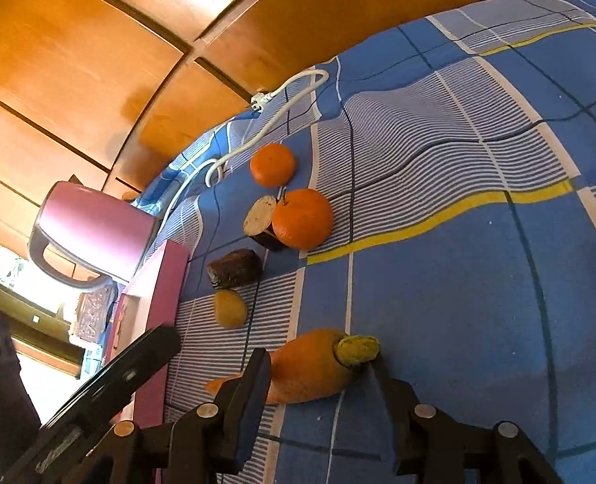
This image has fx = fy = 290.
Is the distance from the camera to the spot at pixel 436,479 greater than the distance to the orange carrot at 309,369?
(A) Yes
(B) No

B

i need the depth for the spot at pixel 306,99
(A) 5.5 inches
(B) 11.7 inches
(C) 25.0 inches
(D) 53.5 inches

B

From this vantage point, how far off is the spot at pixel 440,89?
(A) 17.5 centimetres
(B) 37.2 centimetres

A

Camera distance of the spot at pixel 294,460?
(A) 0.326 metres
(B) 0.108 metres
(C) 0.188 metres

B

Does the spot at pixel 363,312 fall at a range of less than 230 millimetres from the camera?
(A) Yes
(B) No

A

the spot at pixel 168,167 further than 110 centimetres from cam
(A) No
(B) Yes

A

